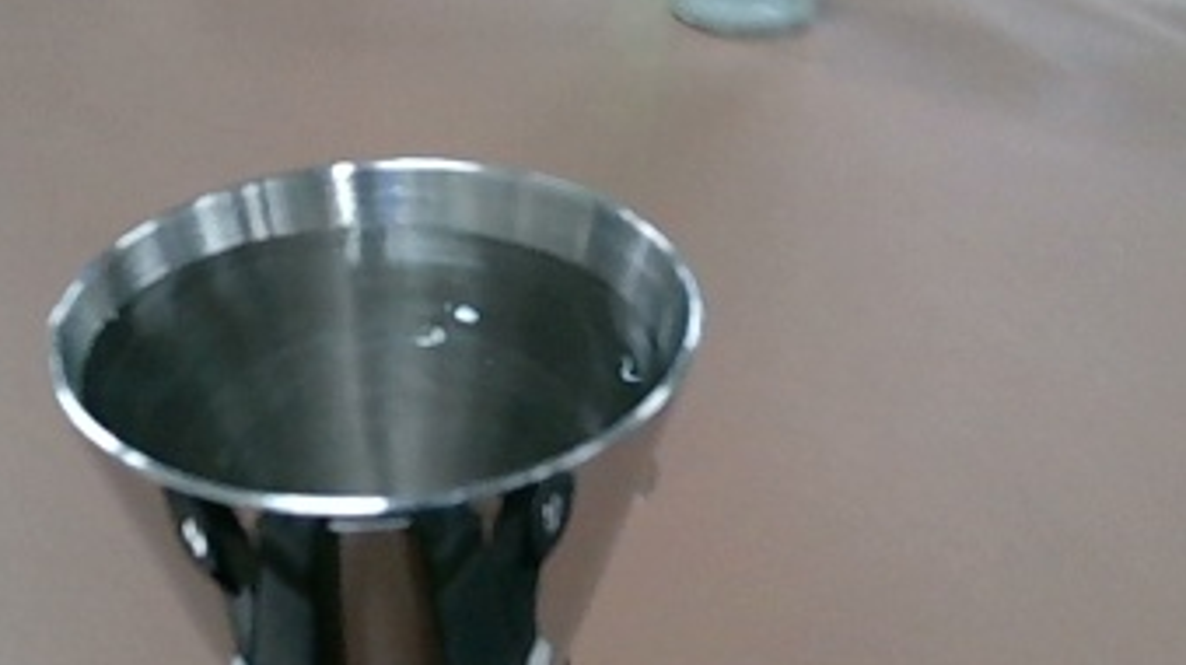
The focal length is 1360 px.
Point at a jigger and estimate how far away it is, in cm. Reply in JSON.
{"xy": [379, 386], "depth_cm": 11.9}
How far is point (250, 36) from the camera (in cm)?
62.6
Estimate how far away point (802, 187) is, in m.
0.50
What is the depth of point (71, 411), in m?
0.09
